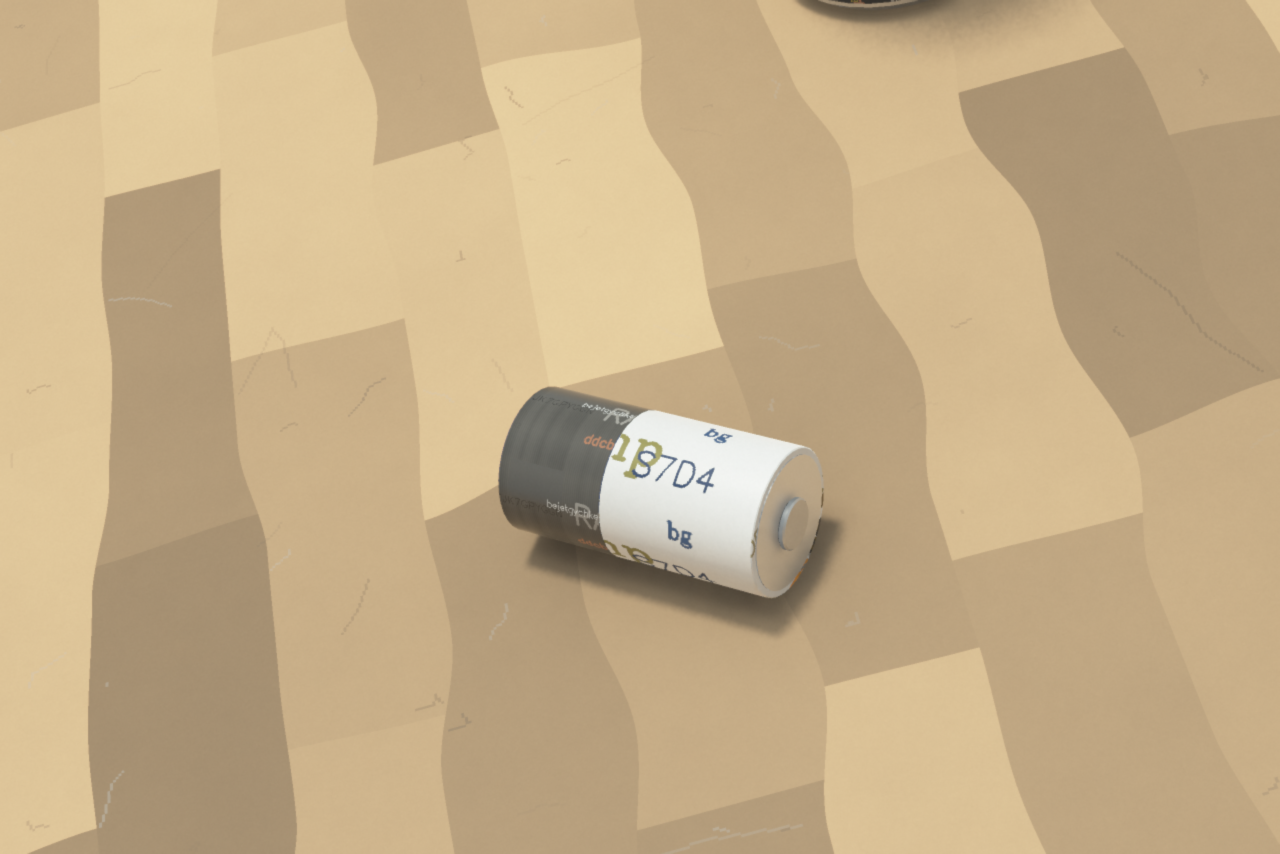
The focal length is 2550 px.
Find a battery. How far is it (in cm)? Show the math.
Location: (662, 490)
Edge pixels: (502, 451), (817, 529)
Size in the image = √((817 − 502)² + (529 − 451)²) = 325 px
Real size ≈ 5.5 cm
Distance from the camera = focal length × real size ÷ size in the image = 2550 × 5.5 ÷ 325 = 43.2 cm
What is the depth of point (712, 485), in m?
0.417
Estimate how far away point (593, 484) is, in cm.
42.7
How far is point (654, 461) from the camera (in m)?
0.423
